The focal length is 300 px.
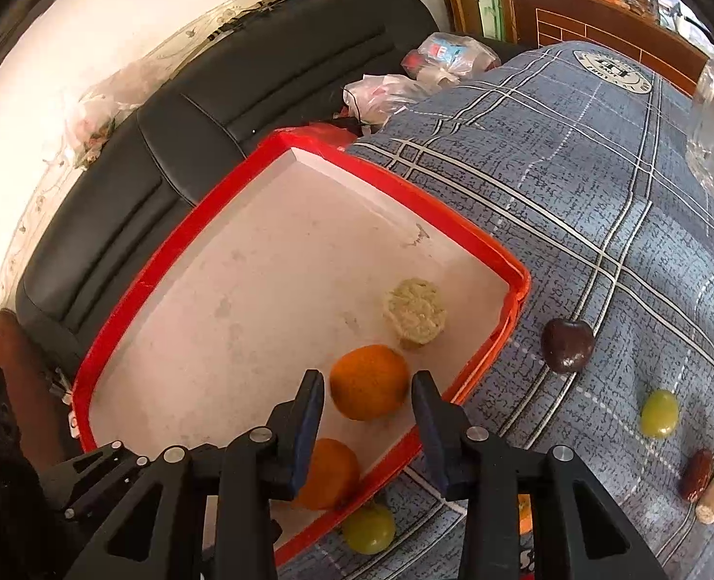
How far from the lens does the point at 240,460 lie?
6.3cm

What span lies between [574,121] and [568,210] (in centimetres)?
13.3

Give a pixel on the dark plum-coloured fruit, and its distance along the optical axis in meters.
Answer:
(567, 345), 0.112 meters

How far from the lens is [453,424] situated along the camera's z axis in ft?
0.264

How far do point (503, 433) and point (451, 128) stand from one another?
0.213 meters

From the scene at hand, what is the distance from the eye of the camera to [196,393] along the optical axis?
6.42 inches

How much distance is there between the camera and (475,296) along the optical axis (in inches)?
5.75

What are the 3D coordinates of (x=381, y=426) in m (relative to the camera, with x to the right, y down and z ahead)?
(0.011, 0.066, 0.133)

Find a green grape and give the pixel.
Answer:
(659, 420)

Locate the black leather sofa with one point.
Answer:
(203,130)

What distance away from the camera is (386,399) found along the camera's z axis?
115 mm

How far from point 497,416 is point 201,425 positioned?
0.170 m

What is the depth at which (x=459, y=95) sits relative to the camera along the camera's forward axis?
0.769 feet

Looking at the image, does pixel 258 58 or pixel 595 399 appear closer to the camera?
pixel 595 399

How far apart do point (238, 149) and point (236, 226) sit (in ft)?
2.067

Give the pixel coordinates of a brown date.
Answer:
(696,475)

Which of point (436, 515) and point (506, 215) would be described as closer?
point (436, 515)

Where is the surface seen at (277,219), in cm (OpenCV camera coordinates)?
(-5.6, -5.0, 20.0)

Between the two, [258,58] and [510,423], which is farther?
[258,58]

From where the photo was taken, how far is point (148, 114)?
542mm

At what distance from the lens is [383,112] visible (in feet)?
1.993
